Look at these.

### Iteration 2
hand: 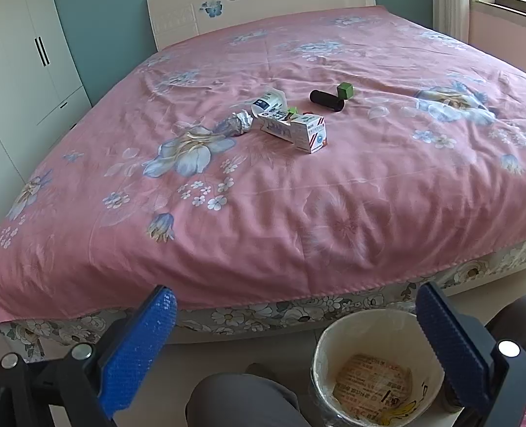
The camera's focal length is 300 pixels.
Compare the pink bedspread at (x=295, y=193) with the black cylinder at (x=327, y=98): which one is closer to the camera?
Looks like the pink bedspread.

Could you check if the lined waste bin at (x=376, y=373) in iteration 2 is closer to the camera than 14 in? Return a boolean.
False


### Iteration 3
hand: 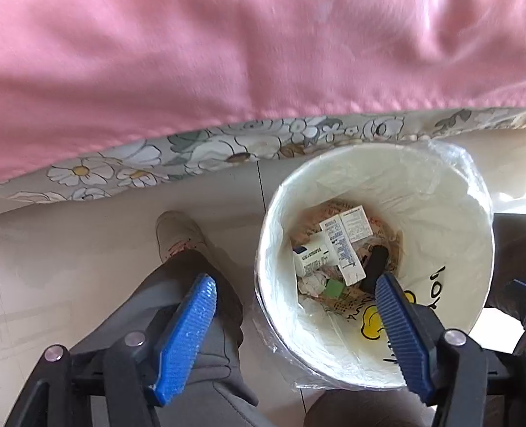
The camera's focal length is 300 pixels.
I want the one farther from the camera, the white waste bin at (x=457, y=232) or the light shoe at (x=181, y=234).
The more distant is the light shoe.

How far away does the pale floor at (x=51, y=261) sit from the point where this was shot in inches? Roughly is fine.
Somewhere near 23 in.

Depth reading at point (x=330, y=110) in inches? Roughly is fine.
I'd say 7 in.

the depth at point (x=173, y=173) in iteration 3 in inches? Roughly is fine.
The camera is 11 in from point (x=173, y=173) in iteration 3.

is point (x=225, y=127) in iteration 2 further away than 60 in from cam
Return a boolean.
False

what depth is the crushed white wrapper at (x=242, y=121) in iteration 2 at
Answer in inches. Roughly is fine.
24 in from the camera.

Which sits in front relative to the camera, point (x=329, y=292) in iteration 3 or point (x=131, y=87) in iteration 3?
Point (x=131, y=87) in iteration 3, by the look of it.

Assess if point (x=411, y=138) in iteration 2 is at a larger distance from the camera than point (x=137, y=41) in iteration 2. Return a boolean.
False

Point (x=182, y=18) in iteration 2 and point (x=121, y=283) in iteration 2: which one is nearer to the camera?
Point (x=121, y=283) in iteration 2 is in front.

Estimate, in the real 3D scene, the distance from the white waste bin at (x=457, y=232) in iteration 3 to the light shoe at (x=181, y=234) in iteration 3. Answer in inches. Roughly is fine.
Around 17 in.

